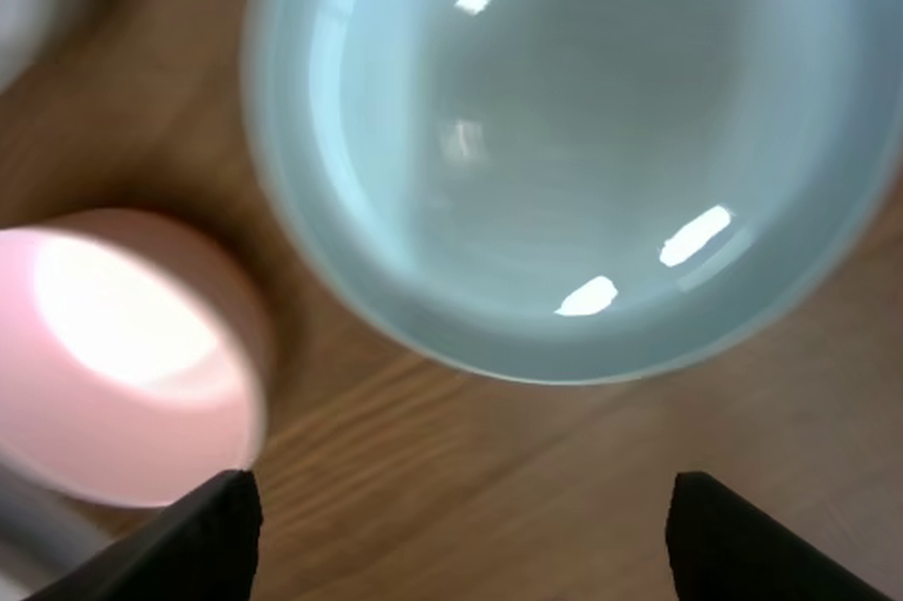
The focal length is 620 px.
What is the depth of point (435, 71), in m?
0.193
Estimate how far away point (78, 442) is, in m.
0.252
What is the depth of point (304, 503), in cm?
29.9
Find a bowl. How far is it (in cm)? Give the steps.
Location: (579, 129)
Edge pixels: (258, 163), (900, 163)
Span in pixels = 900 - 258 = 642 px
Physical span ≈ 21.0 cm
Distance from the camera = focal length × physical span / span in pixels = 620 × 21.0 / 642 = 20.3 cm
